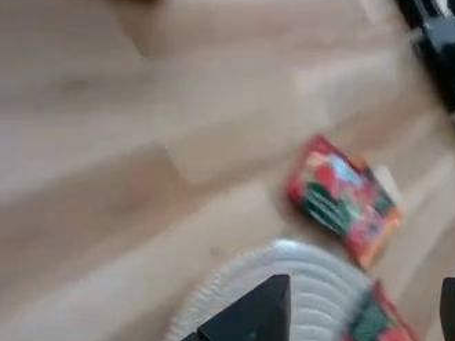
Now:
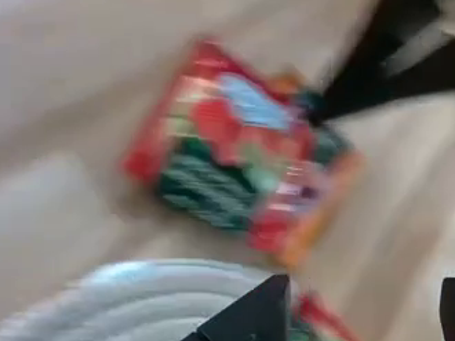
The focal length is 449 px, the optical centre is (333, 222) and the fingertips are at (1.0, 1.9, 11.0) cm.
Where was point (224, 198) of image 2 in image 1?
[334, 217]
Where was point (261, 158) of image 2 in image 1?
[351, 200]
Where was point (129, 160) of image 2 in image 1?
[287, 189]
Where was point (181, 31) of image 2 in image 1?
[309, 130]
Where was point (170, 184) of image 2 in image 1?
[308, 203]
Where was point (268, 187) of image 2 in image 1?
[354, 216]
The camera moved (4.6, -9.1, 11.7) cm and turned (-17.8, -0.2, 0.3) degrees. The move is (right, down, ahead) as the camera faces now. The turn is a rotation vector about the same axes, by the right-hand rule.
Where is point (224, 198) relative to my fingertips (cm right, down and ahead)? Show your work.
Same point in image 1: (334, 217)
Lens distortion: small
Without the rotation = (334, 217) rotated by (17.8, 0.2, -0.3) degrees = (335, 72)
Disparity in y = 72 - 198 = -126 px
Pixels from centre = 72 - 222 = -150 px
Depth = (focal length * move down - pixels from centre * move ahead) / disparity = (449 * (-9.1) - (-150) * 11.7) / (-126) = (-4085.9 - (-1755)) / (-126) = -2330.9 / (-126) = 18.5 cm
Right of the camera = (x - centre x) * depth / focal length = (224 - 333) * 18.5 / 449 = -4.5 cm
Down from the camera = (y - centre y) * depth / focal length = (198 - 222) * 18.5 / 449 = -1.0 cm
Offset = (right, down, depth) - fingertips = (-4.5, -1.0, 18.5) - (1.0, 1.9, 11.0) = (-5.5, -2.9, 7.5) cm
Between the fingers? no
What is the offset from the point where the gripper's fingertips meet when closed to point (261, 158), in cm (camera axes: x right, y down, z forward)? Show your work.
Same point in image 1: (351, 200)
Lens distortion: small
Without the rotation = (351, 200) rotated by (17.8, 0.2, -0.3) degrees = (353, 53)
Disparity in y = 53 - 158 = -105 px
Pixels from centre = 53 - 222 = -169 px
Depth = (focal length * move down - pixels from centre * move ahead) / disparity = (449 * (-9.1) - (-169) * 11.7) / (-105) = (-4085.9 - (-1977.3)) / (-105) = -2108.6 / (-105) = 20.1 cm
Right of the camera = (x - centre x) * depth / focal length = (261 - 333) * 20.1 / 449 = -3.2 cm
Down from the camera = (y - centre y) * depth / focal length = (158 - 222) * 20.1 / 449 = -2.9 cm
Offset = (right, down, depth) - fingertips = (-3.2, -2.9, 20.1) - (1.0, 1.9, 11.0) = (-4.2, -4.8, 9.1) cm
Between the fingers? no
